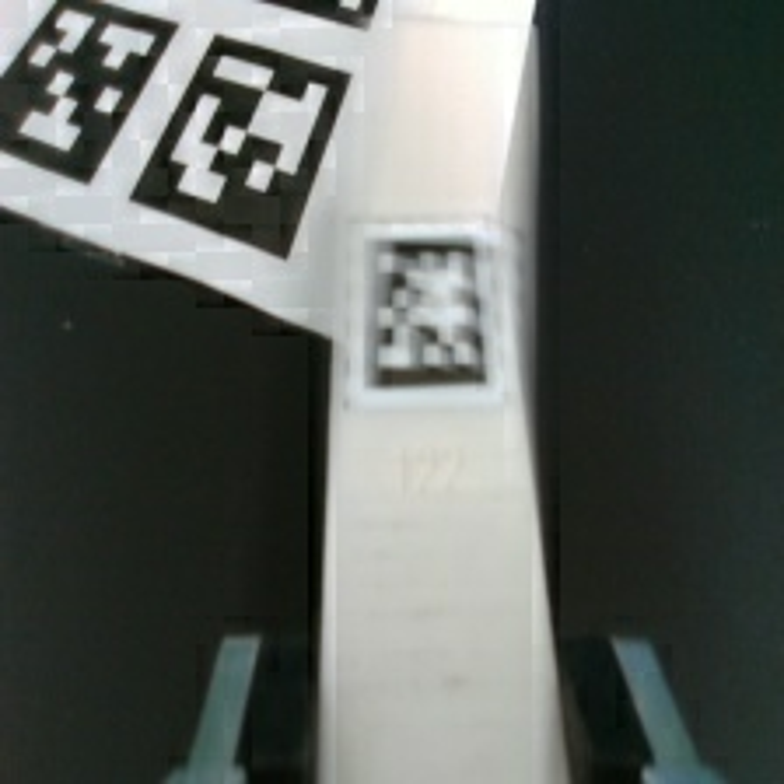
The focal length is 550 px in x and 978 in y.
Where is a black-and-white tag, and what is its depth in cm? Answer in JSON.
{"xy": [239, 155], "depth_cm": 15.8}
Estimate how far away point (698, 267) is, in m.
0.137
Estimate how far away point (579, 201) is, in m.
0.147
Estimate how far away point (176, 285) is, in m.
0.140
